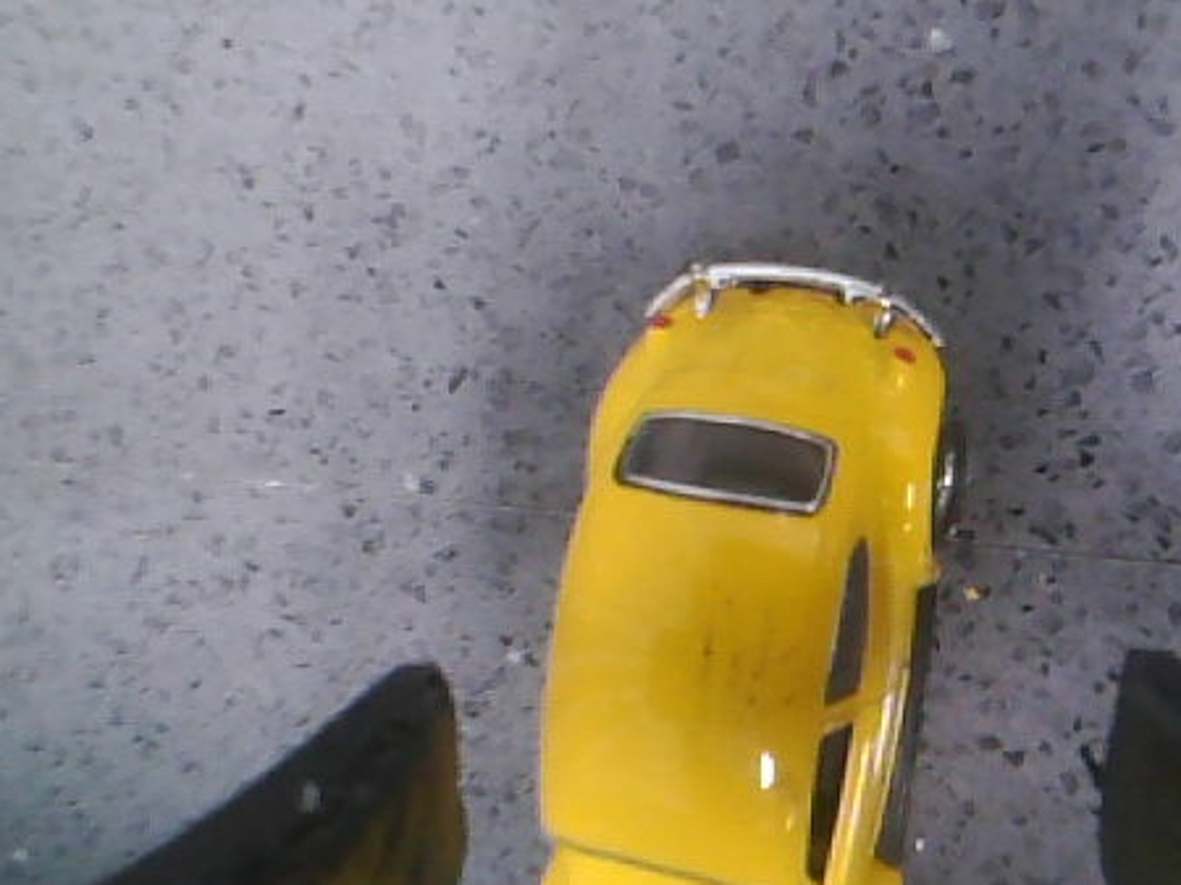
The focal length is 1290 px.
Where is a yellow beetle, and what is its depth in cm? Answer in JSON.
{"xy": [744, 628], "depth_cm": 14.1}
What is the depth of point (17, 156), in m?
0.21
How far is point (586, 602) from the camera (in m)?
0.15
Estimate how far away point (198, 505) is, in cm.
20.7
